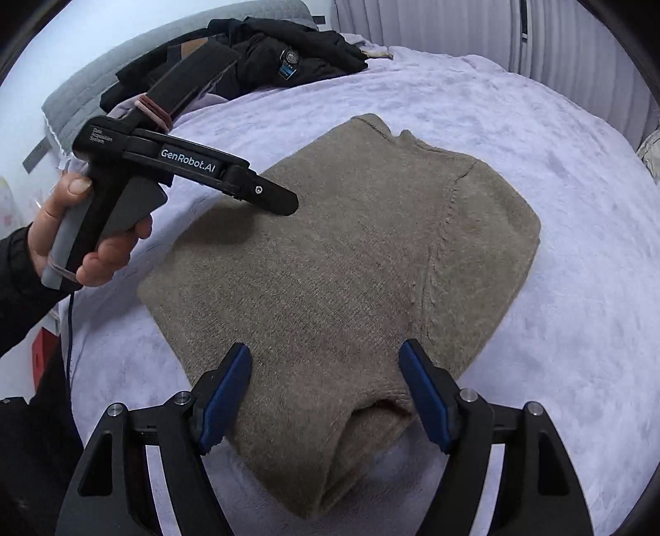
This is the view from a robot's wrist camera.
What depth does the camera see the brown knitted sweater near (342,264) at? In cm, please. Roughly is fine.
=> about 15 cm
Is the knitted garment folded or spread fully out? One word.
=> Folded
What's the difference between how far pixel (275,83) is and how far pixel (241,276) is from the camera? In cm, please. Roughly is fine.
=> about 39 cm
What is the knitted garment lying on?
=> A pale lavender bed cover
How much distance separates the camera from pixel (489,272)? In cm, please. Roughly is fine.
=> about 13 cm
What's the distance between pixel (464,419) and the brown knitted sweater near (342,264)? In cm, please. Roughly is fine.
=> about 10 cm
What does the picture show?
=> A hand holds a black and grey gripper device over a brownish knitted garment on a pale lavender bed, with another gripper's jaws in the foreground.
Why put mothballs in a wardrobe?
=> To keep moths off clothes
